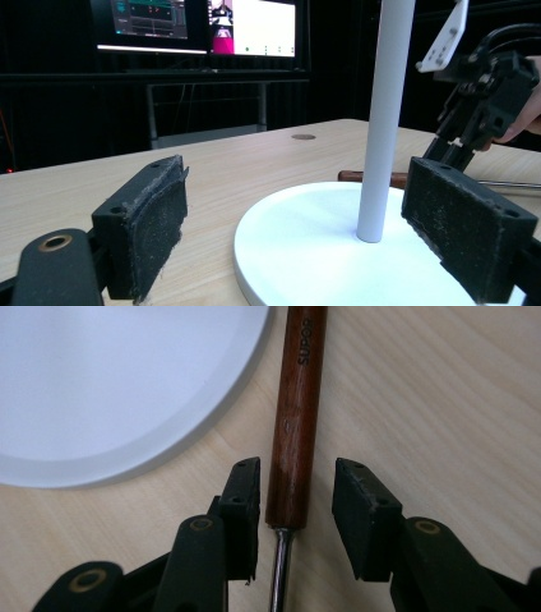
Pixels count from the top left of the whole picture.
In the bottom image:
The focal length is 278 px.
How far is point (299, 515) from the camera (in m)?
0.118
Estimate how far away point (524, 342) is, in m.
0.129
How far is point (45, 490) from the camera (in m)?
0.140
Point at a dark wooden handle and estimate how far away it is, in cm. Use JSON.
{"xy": [296, 421], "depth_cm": 10.1}
